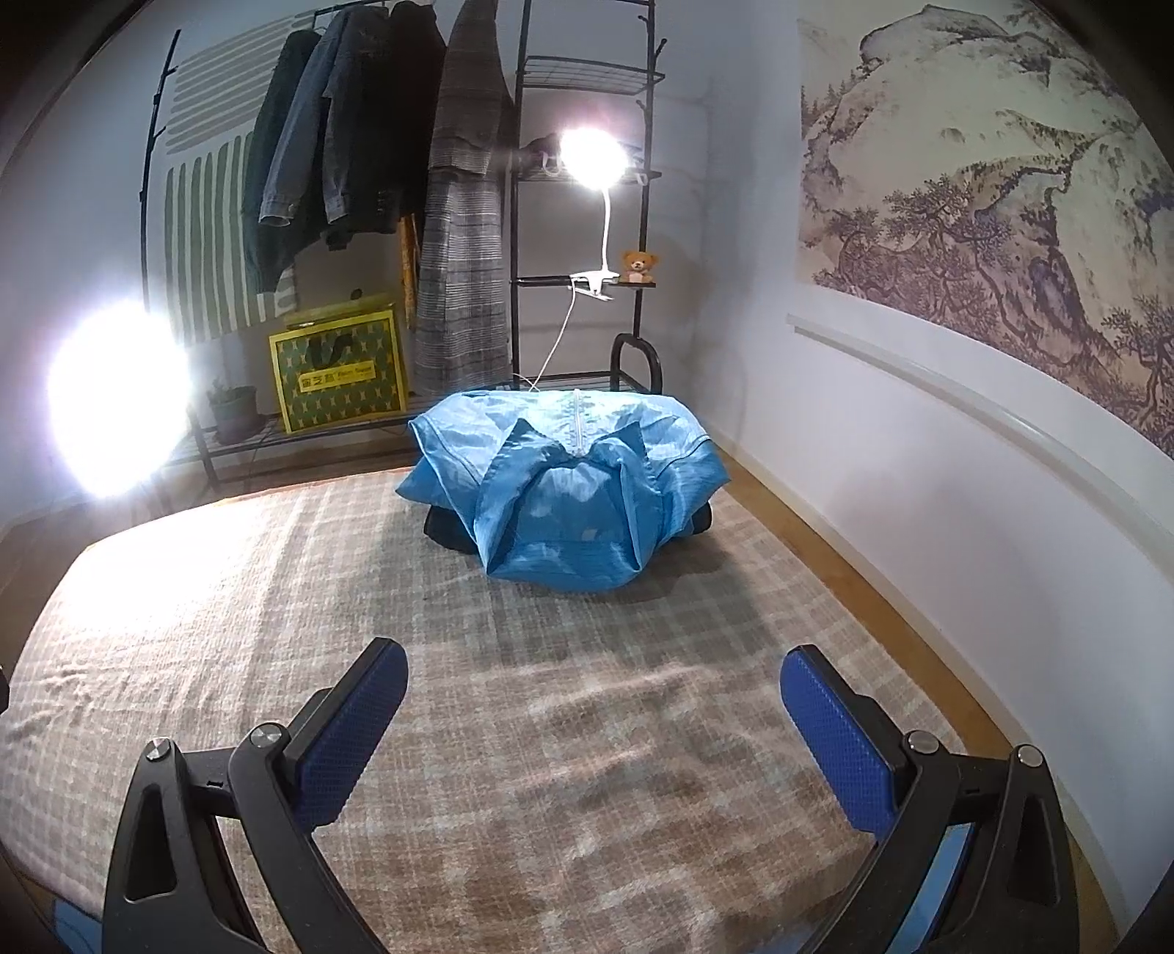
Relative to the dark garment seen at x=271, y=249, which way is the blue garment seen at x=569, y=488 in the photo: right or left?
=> Right
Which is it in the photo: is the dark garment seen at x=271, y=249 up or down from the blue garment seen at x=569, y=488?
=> Up
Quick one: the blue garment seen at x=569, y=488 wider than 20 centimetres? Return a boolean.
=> True
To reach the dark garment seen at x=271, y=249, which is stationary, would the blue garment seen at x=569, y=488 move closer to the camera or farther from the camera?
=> Farther
